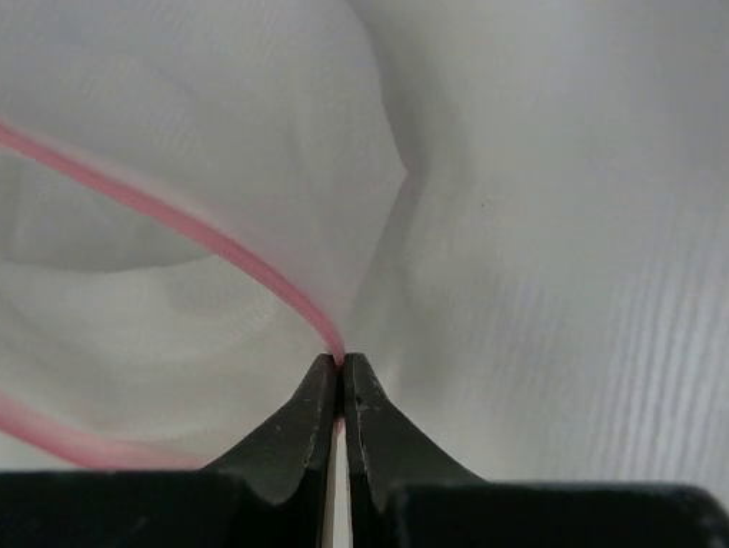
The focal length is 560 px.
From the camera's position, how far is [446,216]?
0.620 feet

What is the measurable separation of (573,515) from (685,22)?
7.19 inches

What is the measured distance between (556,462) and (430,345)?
0.185 feet

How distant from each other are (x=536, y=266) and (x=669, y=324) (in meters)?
0.044

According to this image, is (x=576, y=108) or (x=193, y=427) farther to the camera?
(x=193, y=427)

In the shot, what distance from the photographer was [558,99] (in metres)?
0.179

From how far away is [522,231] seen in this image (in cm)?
18.3

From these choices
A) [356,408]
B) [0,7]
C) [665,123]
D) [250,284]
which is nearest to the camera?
[356,408]

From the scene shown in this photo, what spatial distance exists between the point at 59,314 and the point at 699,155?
0.749 ft

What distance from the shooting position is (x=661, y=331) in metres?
0.174

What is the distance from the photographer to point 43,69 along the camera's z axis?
21.8 centimetres

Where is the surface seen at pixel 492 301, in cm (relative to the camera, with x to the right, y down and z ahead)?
(4.2, 0.9, 18.7)

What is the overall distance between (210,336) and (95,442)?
0.231ft

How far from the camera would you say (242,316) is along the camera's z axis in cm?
19.9

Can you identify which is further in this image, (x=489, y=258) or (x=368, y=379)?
(x=489, y=258)

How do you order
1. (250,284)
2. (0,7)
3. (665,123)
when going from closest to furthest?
(665,123) → (250,284) → (0,7)

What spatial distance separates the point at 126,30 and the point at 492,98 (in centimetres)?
13.8

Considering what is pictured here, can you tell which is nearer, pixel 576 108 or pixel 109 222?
pixel 576 108

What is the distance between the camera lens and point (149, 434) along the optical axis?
0.211m

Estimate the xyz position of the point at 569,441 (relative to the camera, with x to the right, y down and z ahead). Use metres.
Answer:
(0.067, 0.055, 0.182)

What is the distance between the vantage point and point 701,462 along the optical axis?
17.3 cm

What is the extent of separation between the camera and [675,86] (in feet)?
0.558

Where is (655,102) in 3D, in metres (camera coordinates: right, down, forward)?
(0.088, -0.052, 0.172)
